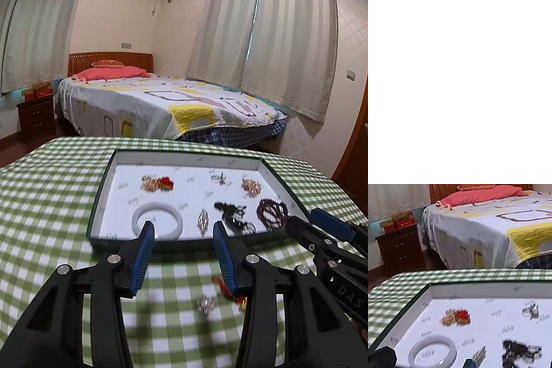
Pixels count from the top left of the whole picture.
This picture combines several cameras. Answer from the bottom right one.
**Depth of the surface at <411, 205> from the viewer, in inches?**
Roughly 91.9 in

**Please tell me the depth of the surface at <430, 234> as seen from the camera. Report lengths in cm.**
Roughly 204.0 cm

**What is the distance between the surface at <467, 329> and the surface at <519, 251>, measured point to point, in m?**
Roughly 0.300 m

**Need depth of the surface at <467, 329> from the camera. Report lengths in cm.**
Roughly 30.9 cm

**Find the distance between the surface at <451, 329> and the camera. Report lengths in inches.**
Roughly 12.5 in

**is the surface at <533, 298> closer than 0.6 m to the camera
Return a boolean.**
True

